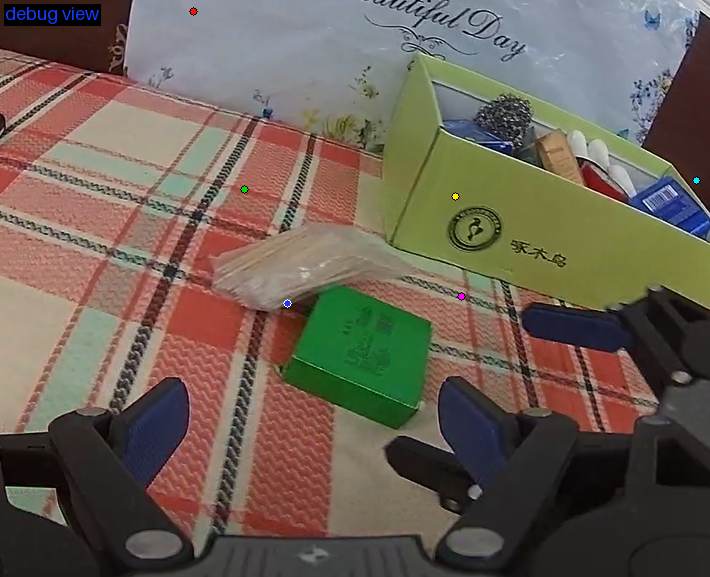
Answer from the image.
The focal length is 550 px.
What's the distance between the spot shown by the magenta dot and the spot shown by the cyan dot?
~35.7 centimeters
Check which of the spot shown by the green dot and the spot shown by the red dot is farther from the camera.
the spot shown by the red dot
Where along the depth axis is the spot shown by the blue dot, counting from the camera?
~26.4 centimeters
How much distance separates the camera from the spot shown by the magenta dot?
~34.3 centimeters
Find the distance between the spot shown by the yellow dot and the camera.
~32.9 centimeters
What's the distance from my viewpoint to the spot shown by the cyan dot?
~49.4 centimeters
